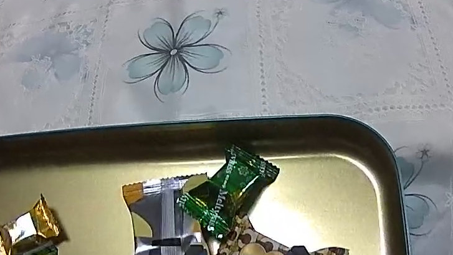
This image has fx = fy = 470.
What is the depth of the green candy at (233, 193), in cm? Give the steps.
Real span ≈ 3.0 cm
Edge pixels: (214, 174), (250, 209)
Span in pixels = √((250 − 214)² + (209 − 174)²) = 50 px
Depth = focal length × real span / span in pixels = 470 × 3.0 / 50 = 28.2 cm
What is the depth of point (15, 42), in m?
0.378
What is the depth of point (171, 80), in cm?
32.8
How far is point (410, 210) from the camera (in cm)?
28.0
